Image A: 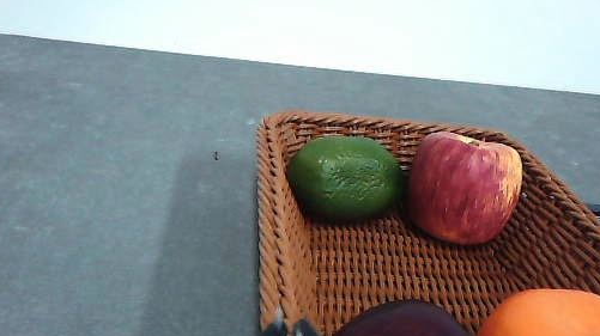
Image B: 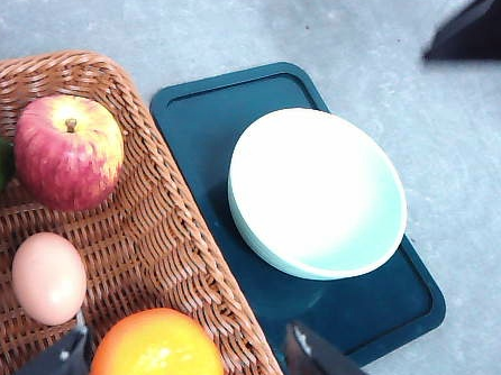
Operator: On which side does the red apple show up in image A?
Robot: right
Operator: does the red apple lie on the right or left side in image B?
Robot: left
